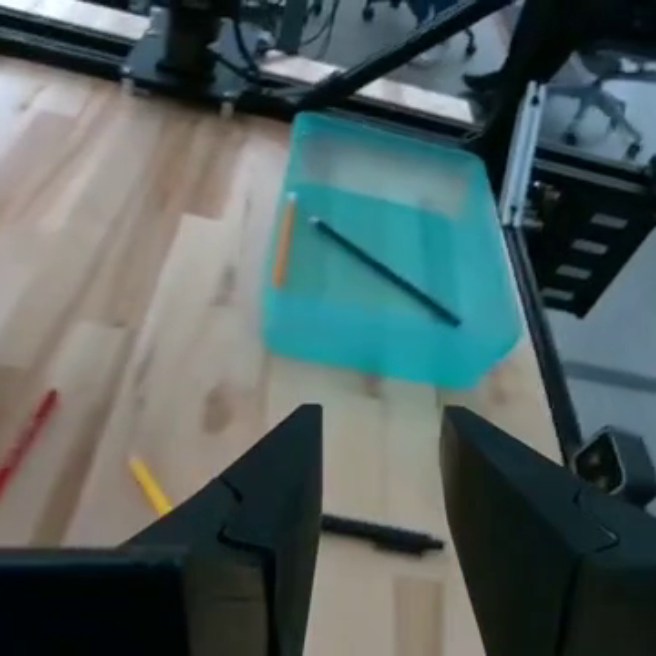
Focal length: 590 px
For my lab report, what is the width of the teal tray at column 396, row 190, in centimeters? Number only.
20.1
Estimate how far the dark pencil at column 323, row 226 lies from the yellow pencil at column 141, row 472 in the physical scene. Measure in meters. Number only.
0.291
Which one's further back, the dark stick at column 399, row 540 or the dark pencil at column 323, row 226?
dark pencil
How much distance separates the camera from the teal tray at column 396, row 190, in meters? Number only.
0.612
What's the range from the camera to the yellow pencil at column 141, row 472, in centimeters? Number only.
34.4
